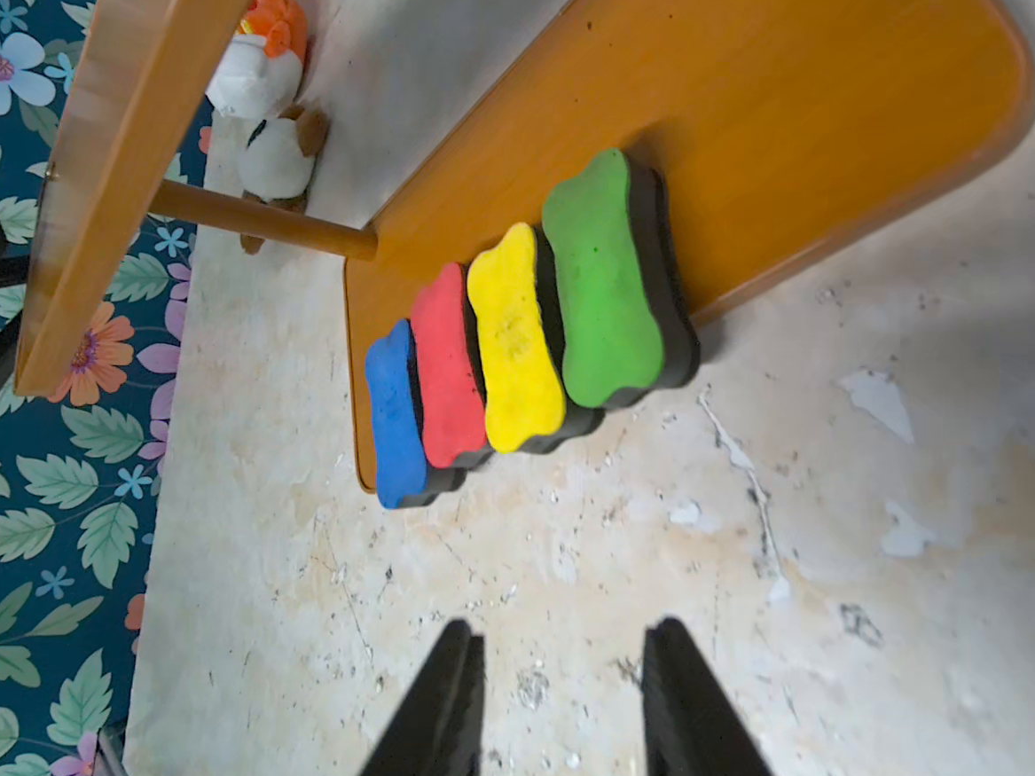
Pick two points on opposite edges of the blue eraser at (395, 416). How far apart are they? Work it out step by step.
Actual span ≈ 7.2 cm
Endpoints: (371, 345), (425, 503)
Span in the image = √((425 - 371)² + (503 - 345)²) = 167 px
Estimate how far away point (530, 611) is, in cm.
21.7
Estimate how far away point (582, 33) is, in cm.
23.3
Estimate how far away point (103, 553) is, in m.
0.630
